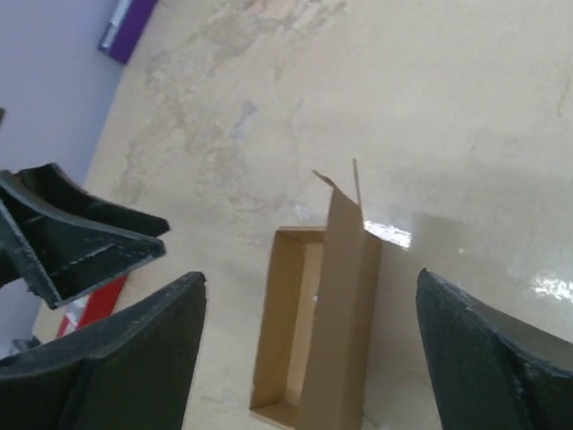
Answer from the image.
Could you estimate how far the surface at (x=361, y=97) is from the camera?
about 472 millimeters

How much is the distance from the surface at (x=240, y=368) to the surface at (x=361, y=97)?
about 330 millimeters

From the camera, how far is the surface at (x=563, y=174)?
about 332 millimeters

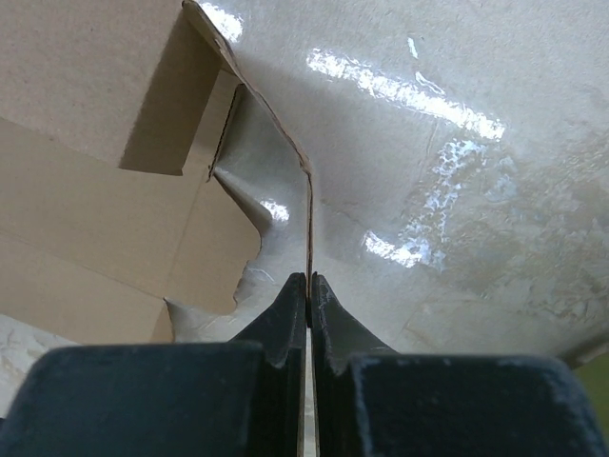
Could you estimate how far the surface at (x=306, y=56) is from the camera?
about 185 millimeters

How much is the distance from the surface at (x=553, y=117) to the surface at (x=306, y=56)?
about 129 millimeters

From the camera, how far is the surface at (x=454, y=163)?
about 198 millimeters

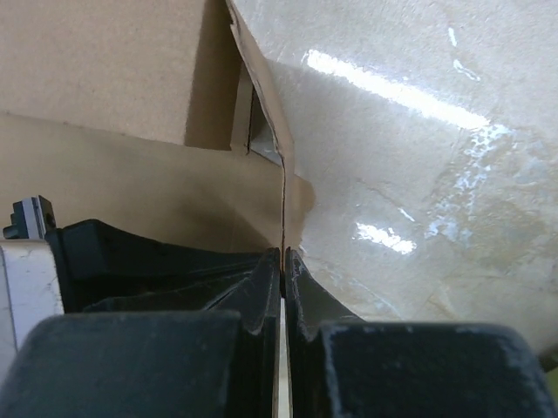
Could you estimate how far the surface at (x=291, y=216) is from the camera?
about 216 millimeters

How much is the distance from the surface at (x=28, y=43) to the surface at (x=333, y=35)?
about 139 millimeters

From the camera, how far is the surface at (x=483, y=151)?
about 193 millimeters

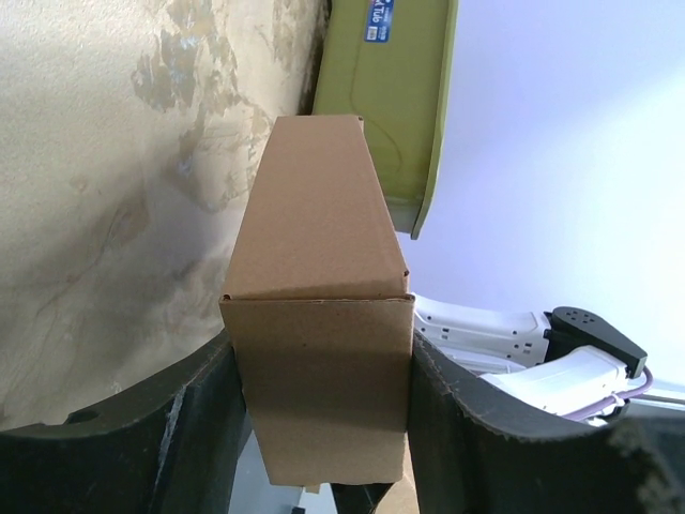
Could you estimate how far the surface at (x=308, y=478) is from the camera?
about 155 millimeters

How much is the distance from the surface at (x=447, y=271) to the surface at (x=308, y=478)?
about 765 millimeters

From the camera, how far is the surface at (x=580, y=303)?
about 864 millimeters

